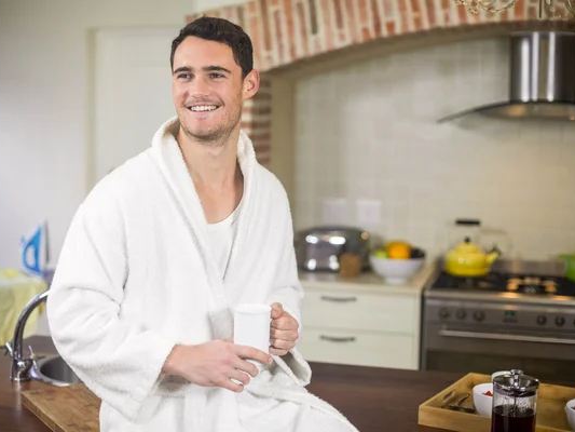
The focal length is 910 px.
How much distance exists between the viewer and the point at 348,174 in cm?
510

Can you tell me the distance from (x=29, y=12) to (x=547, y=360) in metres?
3.62

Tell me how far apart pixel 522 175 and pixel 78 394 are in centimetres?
302

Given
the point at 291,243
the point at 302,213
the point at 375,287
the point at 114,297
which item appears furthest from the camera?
the point at 302,213

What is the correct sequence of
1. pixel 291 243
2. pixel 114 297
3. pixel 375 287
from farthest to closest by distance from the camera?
pixel 375 287 → pixel 291 243 → pixel 114 297

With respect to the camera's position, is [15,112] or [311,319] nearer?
[311,319]

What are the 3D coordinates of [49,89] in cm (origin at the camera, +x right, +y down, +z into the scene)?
(-145, -77, 554)

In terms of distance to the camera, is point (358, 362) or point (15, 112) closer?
point (358, 362)

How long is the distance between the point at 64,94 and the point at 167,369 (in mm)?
3754

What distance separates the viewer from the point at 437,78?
16.1 ft

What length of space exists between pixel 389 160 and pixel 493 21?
1.11 metres

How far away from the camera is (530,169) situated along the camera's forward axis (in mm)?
4836

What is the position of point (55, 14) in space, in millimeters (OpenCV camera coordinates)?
(-1386, -1202, 5457)

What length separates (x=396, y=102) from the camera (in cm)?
499

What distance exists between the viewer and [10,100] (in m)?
5.65

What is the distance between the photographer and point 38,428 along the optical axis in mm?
2359

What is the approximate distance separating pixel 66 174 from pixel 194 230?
351 cm

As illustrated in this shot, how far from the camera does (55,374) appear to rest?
9.73 feet

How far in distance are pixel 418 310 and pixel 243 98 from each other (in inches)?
87.7

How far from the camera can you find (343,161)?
5101 millimetres

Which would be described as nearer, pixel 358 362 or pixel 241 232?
pixel 241 232

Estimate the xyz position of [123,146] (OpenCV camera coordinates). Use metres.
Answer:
(-0.95, -0.40, 5.28)

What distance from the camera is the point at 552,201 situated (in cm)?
482
